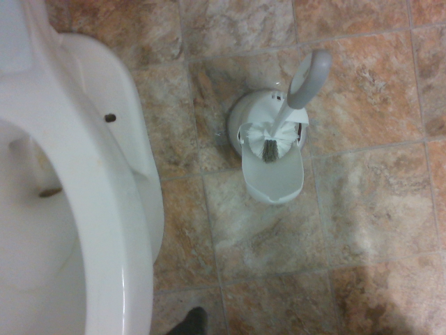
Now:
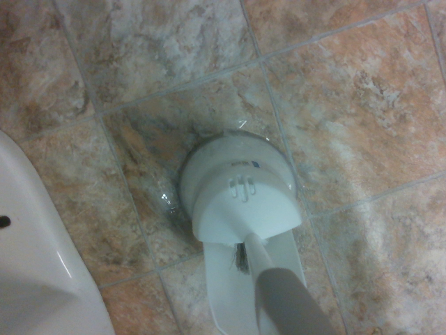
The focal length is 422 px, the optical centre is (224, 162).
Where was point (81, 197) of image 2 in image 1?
[162, 114]
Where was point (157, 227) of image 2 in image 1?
[208, 144]
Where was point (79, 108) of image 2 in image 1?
[175, 55]
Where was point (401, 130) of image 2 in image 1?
[382, 108]
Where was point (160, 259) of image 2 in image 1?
[205, 167]
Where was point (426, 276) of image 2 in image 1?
[387, 214]
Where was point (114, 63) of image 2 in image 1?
[204, 30]
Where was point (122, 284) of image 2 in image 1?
[176, 179]
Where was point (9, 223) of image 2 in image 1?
[115, 119]
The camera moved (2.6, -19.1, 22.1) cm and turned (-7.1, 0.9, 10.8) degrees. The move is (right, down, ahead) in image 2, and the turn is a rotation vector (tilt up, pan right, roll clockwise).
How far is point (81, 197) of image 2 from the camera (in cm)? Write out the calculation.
In image 1: (162, 114)
Lens distortion: small
With the camera's turn undone = (162, 114) rotated by (7.1, -0.9, -10.8) degrees = (141, 74)
Shift in y = 74 - 197 = -123 px
Pixels from centre = 74 - 162 = -88 px
Depth = (focal length · move down - pixels from centre · move ahead) / shift = (422 · (-19.1) - (-88) · 22.1) / (-123) = (-8060.2 - (-1944.8)) / (-123) = -6115.4 / (-123) = 49.7 cm
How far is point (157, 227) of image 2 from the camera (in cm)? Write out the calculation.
In image 1: (208, 144)
Lens distortion: small
With the camera's turn undone = (208, 144) rotated by (7.1, -0.9, -10.8) degrees = (193, 95)
Shift in y = 95 - 227 = -132 px
Pixels from centre = 95 - 162 = -67 px
Depth = (focal length · move down - pixels from centre · move ahead) / shift = (422 · (-19.1) - (-67) · 22.1) / (-132) = (-8060.2 - (-1480.7)) / (-132) = -6579.5 / (-132) = 49.8 cm
